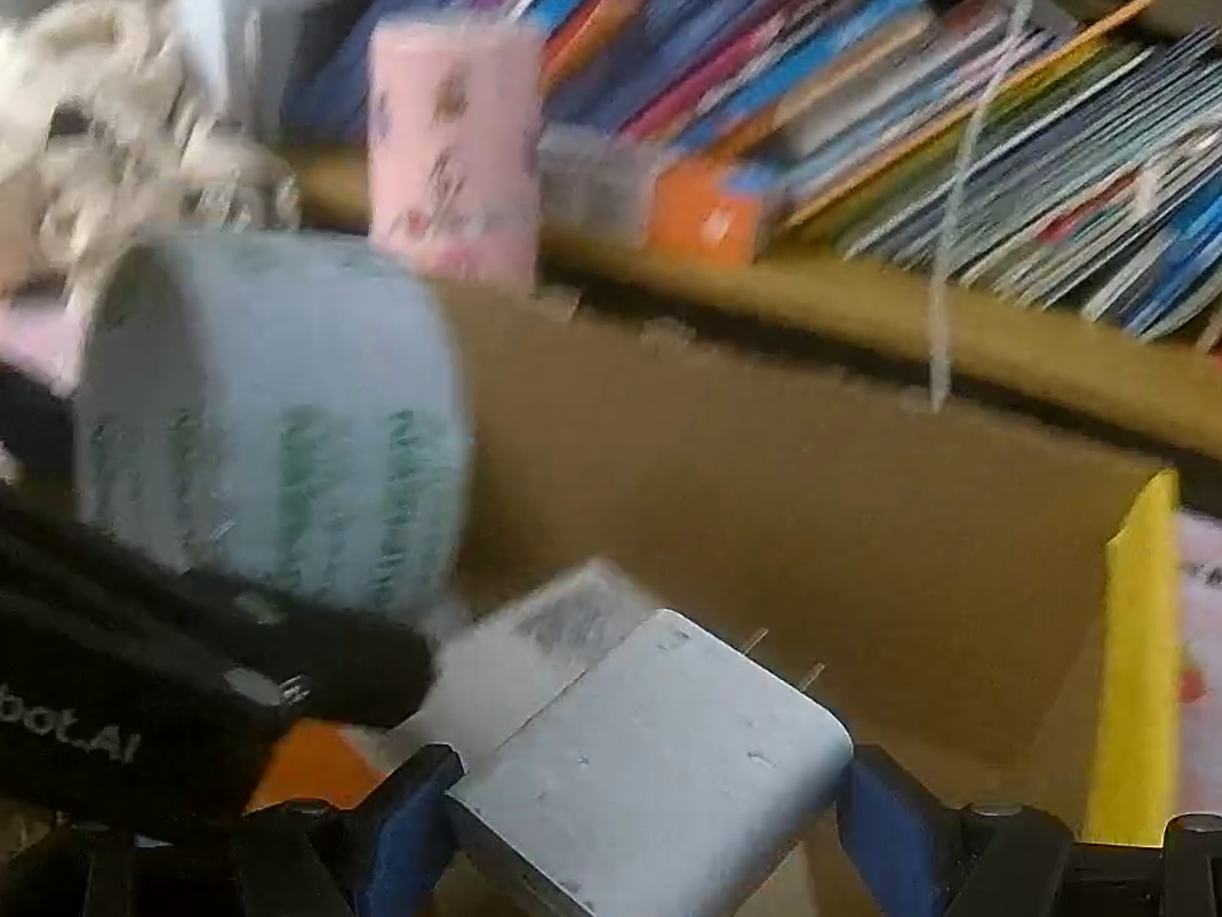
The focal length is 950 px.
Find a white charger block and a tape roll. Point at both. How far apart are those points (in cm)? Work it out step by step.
White charger block: pixel (652, 795), depth ≈ 12.5 cm
Tape roll: pixel (271, 395), depth ≈ 12.9 cm
Offset across the image ≈ 7.8 cm
Depth offset = 12.9 - 12.5 = 0.4 cm
Distance = sqrt(offset across the image^2 + depth offset^2) = sqrt(7.8^2 + 0.4^2) = 7.8 cm
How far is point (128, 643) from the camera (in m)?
0.086
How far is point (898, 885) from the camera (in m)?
0.104
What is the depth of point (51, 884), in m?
0.071
